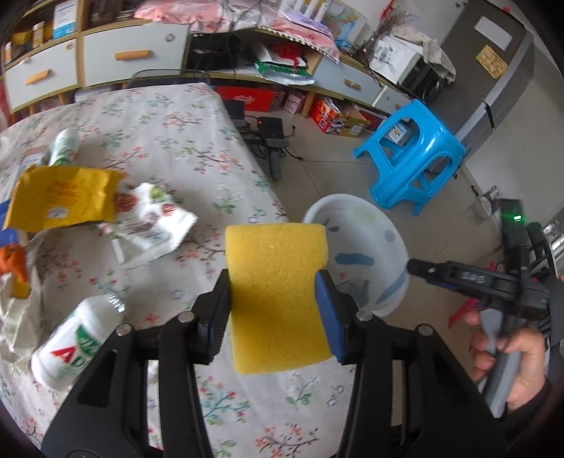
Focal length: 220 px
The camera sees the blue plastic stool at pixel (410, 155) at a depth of 72.4 centimetres.
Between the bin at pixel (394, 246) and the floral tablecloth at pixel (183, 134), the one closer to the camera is the floral tablecloth.
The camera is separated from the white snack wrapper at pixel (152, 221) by 17.2 centimetres.
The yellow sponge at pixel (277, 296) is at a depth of 11.0 centimetres.
